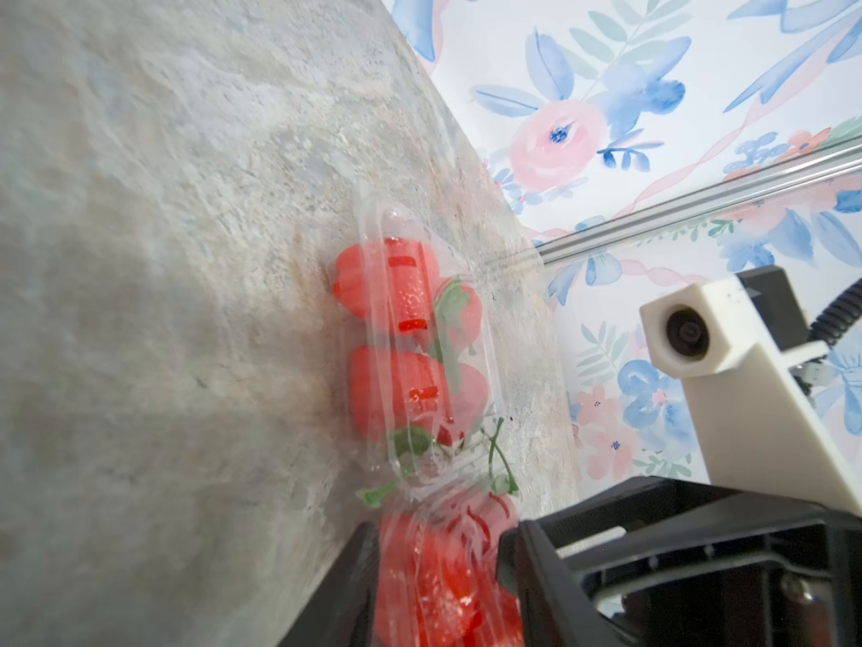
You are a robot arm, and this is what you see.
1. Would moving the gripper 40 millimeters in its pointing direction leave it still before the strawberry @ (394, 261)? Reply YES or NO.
YES
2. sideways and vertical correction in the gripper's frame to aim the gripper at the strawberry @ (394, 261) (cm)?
left by 2.1 / up by 4.6
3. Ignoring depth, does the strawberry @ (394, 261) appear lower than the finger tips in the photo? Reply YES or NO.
NO
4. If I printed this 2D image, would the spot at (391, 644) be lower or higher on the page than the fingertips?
lower
